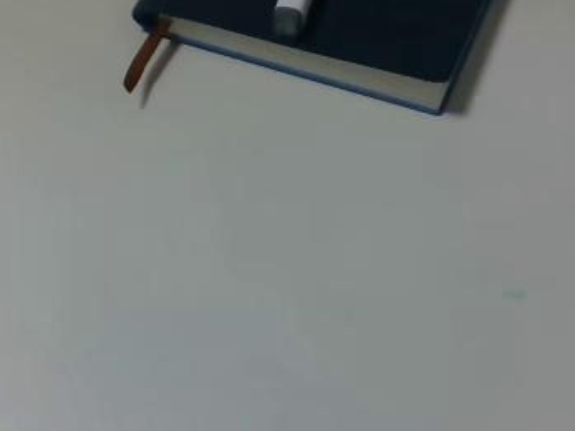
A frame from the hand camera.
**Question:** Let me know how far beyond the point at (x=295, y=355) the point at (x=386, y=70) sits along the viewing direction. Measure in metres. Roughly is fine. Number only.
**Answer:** 0.06

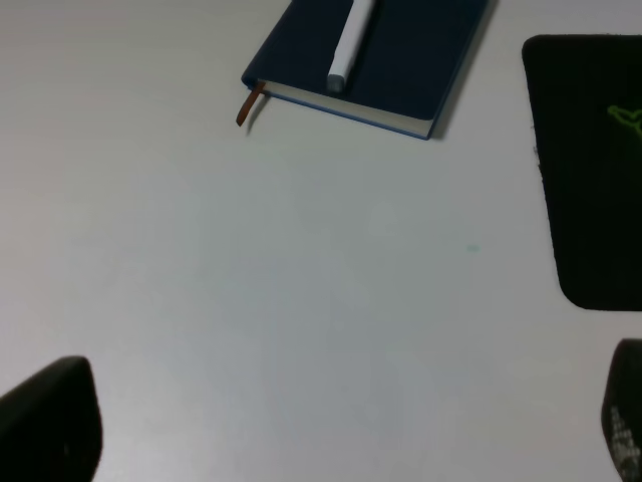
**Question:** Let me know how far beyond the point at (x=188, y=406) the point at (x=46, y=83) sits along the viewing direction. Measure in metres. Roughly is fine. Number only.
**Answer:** 0.15

